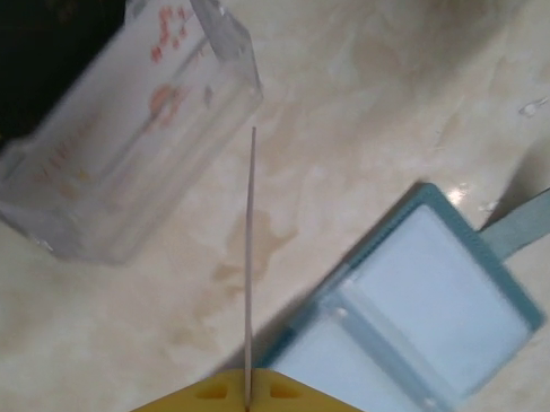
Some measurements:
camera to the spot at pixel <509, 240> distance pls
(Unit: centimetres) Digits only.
23.2
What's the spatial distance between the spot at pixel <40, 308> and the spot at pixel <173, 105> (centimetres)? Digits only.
10.9
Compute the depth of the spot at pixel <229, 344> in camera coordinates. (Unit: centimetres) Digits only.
21.1
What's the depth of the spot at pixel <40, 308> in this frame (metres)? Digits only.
0.190
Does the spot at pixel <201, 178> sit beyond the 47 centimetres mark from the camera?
No.
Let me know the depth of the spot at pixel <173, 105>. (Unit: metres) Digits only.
0.195
